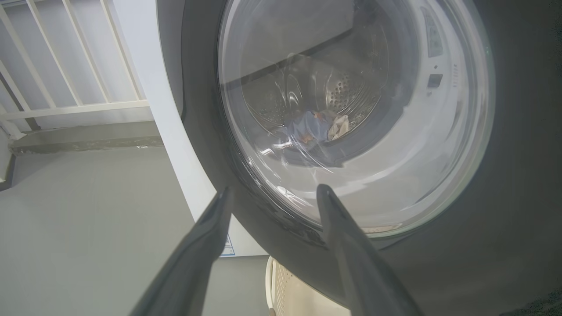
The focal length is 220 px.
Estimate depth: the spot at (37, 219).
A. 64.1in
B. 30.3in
B.
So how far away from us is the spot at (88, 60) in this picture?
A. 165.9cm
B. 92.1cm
B.
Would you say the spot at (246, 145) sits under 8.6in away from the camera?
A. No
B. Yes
A.
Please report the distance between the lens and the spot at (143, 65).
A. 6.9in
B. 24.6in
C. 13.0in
C.
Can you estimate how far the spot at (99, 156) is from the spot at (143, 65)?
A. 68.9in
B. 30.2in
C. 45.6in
C.
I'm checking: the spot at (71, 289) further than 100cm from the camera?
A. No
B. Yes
A.
